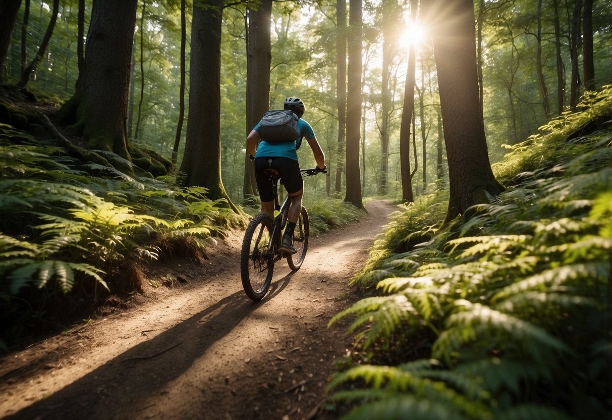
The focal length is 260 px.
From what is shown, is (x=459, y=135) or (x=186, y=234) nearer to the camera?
(x=459, y=135)

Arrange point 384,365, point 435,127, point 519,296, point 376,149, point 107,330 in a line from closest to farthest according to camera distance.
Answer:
point 519,296
point 384,365
point 107,330
point 435,127
point 376,149

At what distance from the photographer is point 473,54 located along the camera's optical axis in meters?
3.72

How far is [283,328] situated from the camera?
2527 millimetres

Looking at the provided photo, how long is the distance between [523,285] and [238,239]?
5.30 m

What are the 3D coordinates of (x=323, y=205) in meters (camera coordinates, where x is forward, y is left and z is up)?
(10.18, -0.66, 0.17)

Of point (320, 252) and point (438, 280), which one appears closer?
point (438, 280)

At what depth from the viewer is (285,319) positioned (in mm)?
2717

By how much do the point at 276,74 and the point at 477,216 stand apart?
47.1 ft

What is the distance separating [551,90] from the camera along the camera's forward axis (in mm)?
22062

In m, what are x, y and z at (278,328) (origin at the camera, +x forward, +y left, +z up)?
(2.52, 0.26, -1.13)

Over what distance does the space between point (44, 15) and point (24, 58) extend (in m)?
11.7

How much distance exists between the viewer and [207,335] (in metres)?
2.43

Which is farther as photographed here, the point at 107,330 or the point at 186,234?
the point at 186,234

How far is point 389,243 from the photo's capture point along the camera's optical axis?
4.40m

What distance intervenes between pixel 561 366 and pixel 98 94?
7738 millimetres

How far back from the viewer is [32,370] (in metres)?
1.95

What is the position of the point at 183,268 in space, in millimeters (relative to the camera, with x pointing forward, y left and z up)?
(4098, 1902, -904)

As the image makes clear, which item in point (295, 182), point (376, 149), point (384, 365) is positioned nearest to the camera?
point (384, 365)

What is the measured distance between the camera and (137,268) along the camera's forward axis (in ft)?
10.7

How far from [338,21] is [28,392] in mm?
17210

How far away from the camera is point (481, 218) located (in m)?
2.79

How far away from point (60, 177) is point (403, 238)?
16.5ft
